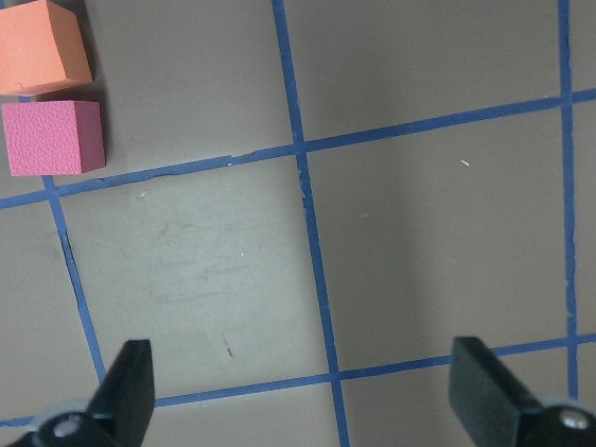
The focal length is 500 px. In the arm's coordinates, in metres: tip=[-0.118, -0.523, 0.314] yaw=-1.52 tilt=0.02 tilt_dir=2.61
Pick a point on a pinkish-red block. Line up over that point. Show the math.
Pinkish-red block: pixel (55, 137)
Spot straight below the gripper: (288, 192)
Offset right in the picture ≈ -0.188 m
Offset up in the picture ≈ 0.058 m
Picture right, in the arm's axes = (cos(yaw), sin(yaw)) = (cos(-1.52), sin(-1.52)) = (0.051, -0.999)
Picture up, in the arm's axes = (-sin(yaw), cos(yaw)) = (0.999, 0.051)
Move = offset right × picture right + offset up × picture up = -0.188 × (0.051, -0.999) + 0.058 × (0.999, 0.051) = (0.048, 0.191) m
Goal = tip + move = (-0.118, -0.523) + (0.048, 0.191) = (-0.070, -0.332) m
Distance to move = √(0.048² + 0.191²) = 0.197 m
Lined up already (within 0.02 m)? 0.197 ≥ 0.02, so no
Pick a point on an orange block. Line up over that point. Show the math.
Orange block: pixel (31, 41)
Spot straight below the gripper: (288, 192)
Offset right in the picture ≈ -0.200 m
Offset up in the picture ≈ 0.131 m
Picture right, in the arm's axes = (cos(yaw), sin(yaw)) = (cos(-1.52), sin(-1.52)) = (0.051, -0.999)
Picture up, in the arm's axes = (-sin(yaw), cos(yaw)) = (0.999, 0.051)
Move = offset right × picture right + offset up × picture up = -0.200 × (0.051, -0.999) + 0.131 × (0.999, 0.051) = (0.121, 0.206) m
Goal = tip + move = (-0.118, -0.523) + (0.121, 0.206) = (0.003, -0.317) m
Distance to move = √(0.121² + 0.206²) = 0.239 m
Lined up already (within 0.02 m)? 0.239 ≥ 0.02, so no
